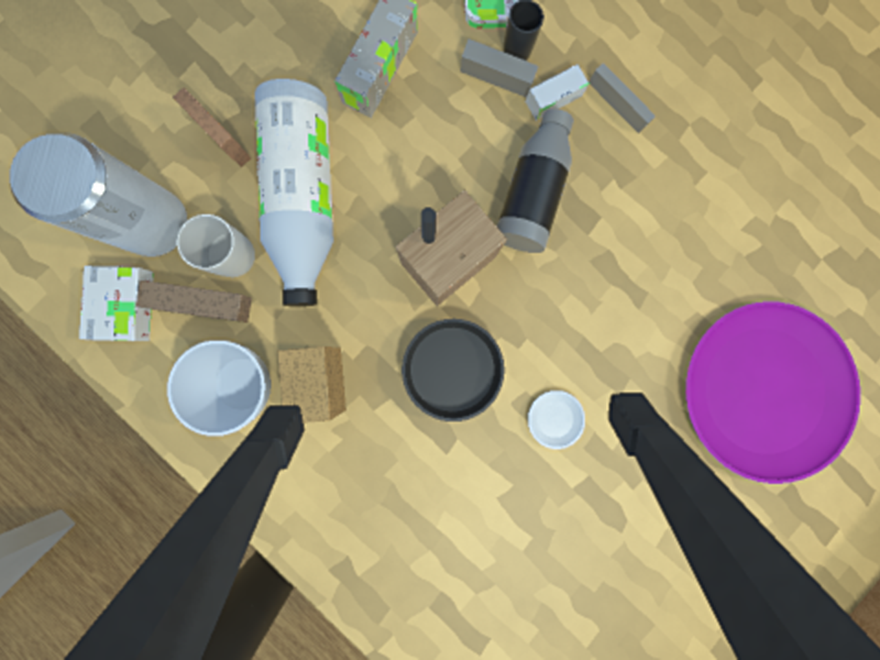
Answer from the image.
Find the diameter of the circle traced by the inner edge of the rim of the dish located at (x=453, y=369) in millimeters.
89
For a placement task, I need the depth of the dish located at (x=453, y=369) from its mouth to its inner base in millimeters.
20
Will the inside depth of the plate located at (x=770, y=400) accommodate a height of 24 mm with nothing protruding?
No
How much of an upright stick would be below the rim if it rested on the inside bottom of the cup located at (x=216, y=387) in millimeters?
53
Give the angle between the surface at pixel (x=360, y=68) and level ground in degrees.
0
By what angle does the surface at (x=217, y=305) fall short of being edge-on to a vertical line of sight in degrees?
90
